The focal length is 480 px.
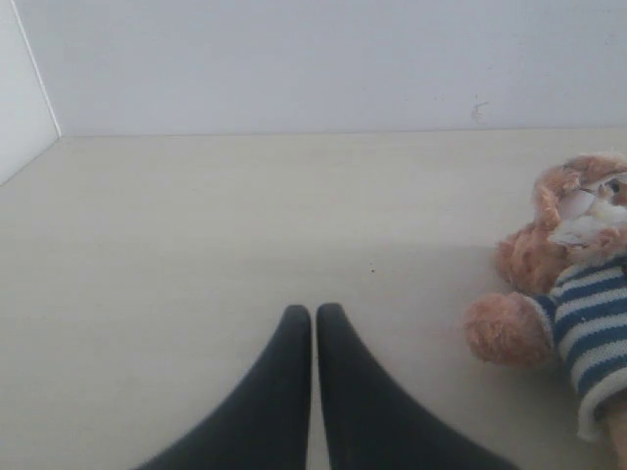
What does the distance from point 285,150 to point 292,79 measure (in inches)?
3.63

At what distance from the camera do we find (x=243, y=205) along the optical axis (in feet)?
1.736

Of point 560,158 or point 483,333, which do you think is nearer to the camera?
point 483,333

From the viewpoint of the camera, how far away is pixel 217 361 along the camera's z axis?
1.135ft

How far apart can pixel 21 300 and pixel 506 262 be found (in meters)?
0.406

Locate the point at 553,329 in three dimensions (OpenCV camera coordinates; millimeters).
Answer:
(144, 69, 290)

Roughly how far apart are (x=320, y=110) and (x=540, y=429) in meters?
0.472

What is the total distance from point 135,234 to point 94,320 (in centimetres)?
11.9

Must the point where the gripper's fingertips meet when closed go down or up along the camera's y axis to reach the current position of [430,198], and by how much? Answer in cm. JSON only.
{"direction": "up", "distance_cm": 4.8}

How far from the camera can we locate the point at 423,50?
606 millimetres

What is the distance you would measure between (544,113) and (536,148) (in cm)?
6.7

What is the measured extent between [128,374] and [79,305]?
0.096m

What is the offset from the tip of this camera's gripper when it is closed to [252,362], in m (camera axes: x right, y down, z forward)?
(-0.044, 0.075, 0.224)

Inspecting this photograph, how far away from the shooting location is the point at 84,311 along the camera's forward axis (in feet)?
1.299

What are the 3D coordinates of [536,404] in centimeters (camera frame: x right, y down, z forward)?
(14.1, 12.1, 30.7)

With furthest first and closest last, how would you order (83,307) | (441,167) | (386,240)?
(441,167), (386,240), (83,307)

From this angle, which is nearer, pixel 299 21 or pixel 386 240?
pixel 386 240

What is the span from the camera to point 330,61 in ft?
2.028

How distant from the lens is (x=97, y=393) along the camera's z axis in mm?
328

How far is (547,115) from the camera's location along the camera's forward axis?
64.9cm

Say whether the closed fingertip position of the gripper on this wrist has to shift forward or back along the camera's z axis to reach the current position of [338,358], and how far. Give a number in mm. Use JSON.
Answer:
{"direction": "back", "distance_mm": 31}

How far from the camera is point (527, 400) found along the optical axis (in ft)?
1.013

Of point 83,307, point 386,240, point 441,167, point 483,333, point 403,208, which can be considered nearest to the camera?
point 483,333

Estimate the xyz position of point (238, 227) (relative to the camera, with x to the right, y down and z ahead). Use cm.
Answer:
(-7.4, 1.5, 49.1)

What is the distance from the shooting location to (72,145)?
2.248 feet

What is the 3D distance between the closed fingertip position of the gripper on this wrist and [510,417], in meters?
0.236
